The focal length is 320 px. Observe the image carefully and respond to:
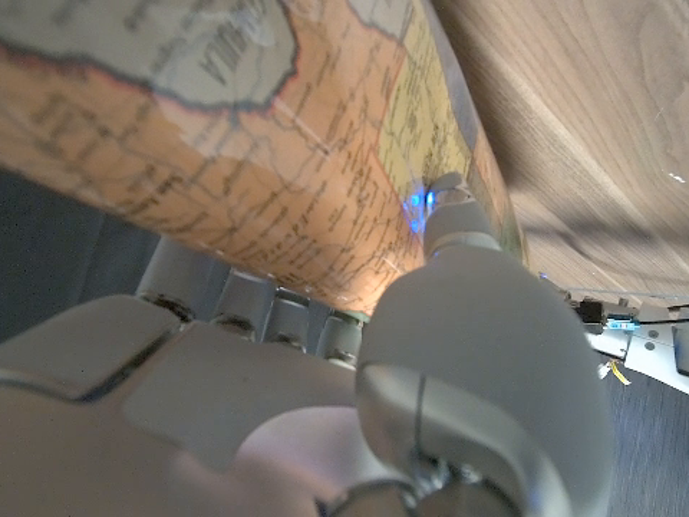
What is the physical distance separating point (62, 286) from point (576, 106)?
3.079 feet

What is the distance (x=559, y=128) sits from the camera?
0.277m

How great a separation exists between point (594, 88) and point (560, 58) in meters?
0.038

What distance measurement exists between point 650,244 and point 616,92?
0.279 m

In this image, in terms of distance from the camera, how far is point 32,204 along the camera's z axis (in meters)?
0.669

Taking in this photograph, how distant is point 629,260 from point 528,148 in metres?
0.301

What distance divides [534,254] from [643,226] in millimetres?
193

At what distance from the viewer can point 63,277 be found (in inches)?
27.69

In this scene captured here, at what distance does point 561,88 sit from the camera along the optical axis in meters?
0.241

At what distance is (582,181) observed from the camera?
33.4 centimetres

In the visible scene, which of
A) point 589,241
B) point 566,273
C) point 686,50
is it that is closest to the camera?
point 686,50

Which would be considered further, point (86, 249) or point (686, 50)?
point (86, 249)

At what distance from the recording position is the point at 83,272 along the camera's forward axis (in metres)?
0.716

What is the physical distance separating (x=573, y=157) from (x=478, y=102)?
110mm

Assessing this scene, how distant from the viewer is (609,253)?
18.28 inches

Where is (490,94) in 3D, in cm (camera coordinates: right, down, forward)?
(12.1, -12.6, 26.7)

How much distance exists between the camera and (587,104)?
0.246 meters

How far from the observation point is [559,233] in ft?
1.494

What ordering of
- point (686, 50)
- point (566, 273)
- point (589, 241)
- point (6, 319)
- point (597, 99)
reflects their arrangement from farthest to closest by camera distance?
point (6, 319) > point (566, 273) > point (589, 241) > point (597, 99) > point (686, 50)

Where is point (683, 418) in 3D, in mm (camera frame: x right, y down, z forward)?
(1541, 672, 1423)

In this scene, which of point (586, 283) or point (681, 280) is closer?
point (681, 280)

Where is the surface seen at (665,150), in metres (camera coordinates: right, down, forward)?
(0.264, -0.082, 0.263)

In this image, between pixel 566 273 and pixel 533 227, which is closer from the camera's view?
pixel 533 227
